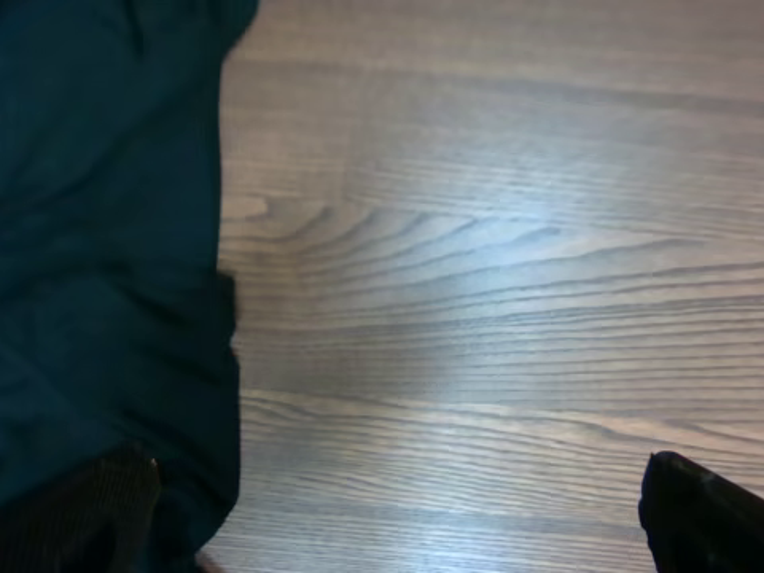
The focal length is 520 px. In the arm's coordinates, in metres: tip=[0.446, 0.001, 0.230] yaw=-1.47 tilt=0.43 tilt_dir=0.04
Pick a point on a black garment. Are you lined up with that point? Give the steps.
Black garment: pixel (59, 304)
Where the gripper would land: (388, 329)
Gap right in the picture ~ -0.197 m
Gap up in the picture ~ 0.015 m
Picture right, in the arm's axes = (cos(yaw), sin(yaw)) = (cos(-1.47), sin(-1.47)) = (0.101, -0.995)
Picture up, in the arm's axes = (-sin(yaw), cos(yaw)) = (0.995, 0.101)
Move = gap right * picture right + gap up * picture up = -0.197 * (0.101, -0.995) + 0.015 * (0.995, 0.101) = (-0.005, 0.198) m
Target = tip + move = (0.446, 0.001) + (-0.005, 0.198) = (0.441, 0.199) m
Distance to move = sqrt((-0.005)**2 + 0.198**2) = 0.198 m
Lined up (within 0.02 m)? 0.198 >= 0.02, so no
